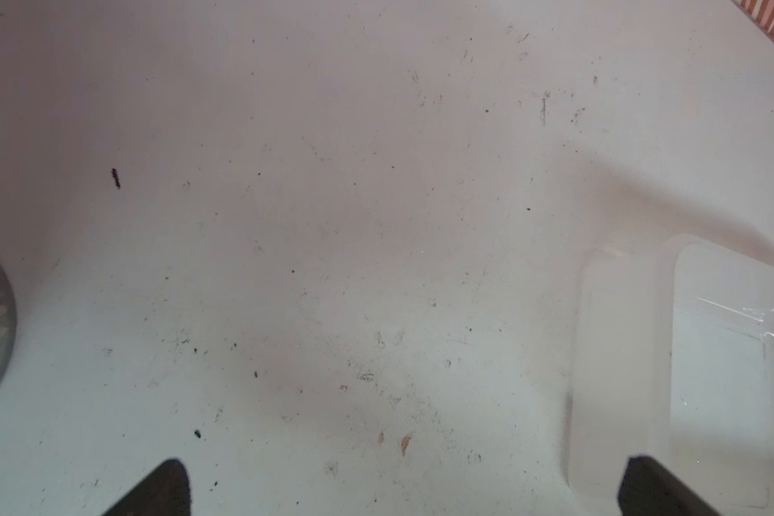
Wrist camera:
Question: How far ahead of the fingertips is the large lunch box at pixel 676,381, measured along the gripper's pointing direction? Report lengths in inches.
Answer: Around 5.7 in.

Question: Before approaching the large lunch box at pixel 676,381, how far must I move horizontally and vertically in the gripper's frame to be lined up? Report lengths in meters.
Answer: Right by 0.168 m, down by 0.112 m.

